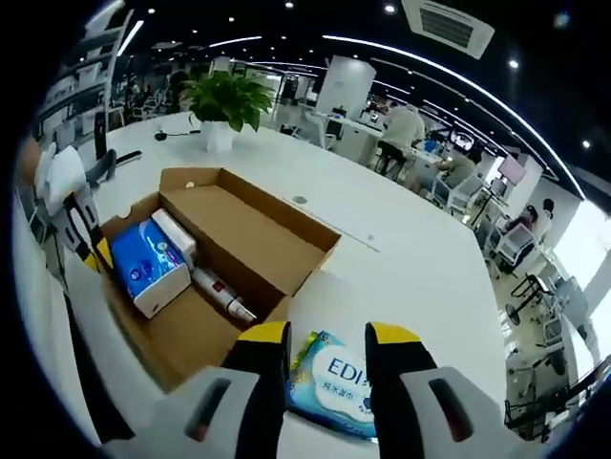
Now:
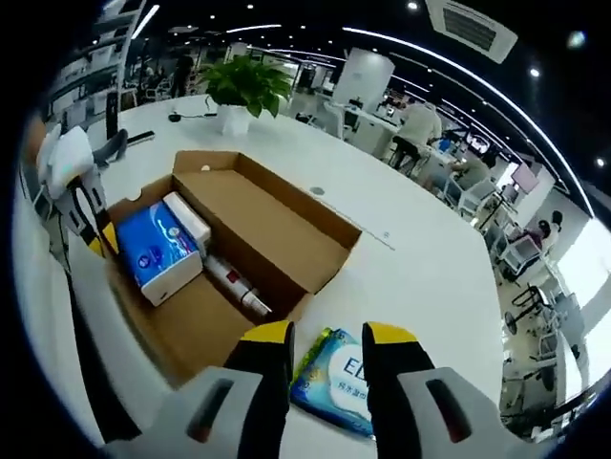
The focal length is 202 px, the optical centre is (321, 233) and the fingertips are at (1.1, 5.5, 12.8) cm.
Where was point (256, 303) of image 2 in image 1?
[241, 310]
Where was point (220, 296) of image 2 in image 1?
[207, 305]
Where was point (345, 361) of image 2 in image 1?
[328, 362]
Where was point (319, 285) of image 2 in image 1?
[295, 287]
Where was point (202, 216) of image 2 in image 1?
[188, 230]
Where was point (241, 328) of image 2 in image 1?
[228, 335]
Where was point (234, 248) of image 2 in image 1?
[219, 259]
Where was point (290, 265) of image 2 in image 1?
[271, 271]
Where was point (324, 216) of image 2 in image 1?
[302, 223]
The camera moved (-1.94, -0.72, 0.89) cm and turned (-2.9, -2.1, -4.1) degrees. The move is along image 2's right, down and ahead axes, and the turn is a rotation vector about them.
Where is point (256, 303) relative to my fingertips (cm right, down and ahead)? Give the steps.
Same point in image 1: (241, 310)
Lens distortion: too large to triangulate
Estimated depth: about 23.3 cm
Right of the camera: about -8.1 cm
Down from the camera: about 8.7 cm
From the fingertips = (right, down, depth) - fingertips = (-8.1, 8.7, 23.3) - (1.1, 5.5, 12.8) = (-9.2, 3.2, 10.5) cm
Between the fingers? no
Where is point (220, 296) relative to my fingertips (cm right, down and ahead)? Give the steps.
Same point in image 1: (207, 305)
Lens distortion: too large to triangulate
Estimated depth: about 24.3 cm
Right of the camera: about -13.9 cm
Down from the camera: about 8.7 cm
From the fingertips = (right, down, depth) - fingertips = (-13.9, 8.7, 24.3) - (1.1, 5.5, 12.8) = (-15.0, 3.2, 11.5) cm
Between the fingers? no
